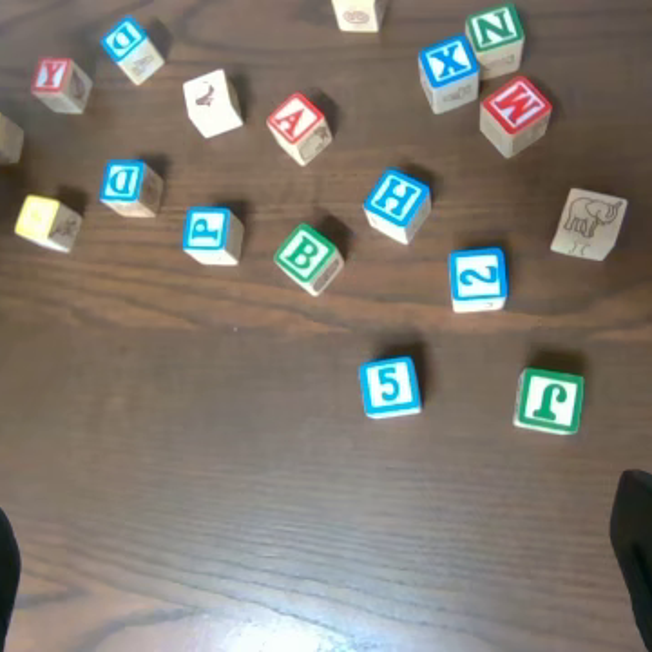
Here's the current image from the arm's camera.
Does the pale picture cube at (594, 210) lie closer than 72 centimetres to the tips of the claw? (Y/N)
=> Y
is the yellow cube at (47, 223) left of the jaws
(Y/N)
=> Y
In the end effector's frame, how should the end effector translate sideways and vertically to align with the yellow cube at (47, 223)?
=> 18.0 centimetres to the left, 3.9 centimetres down
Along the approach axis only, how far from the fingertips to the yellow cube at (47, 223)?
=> 34.1 centimetres
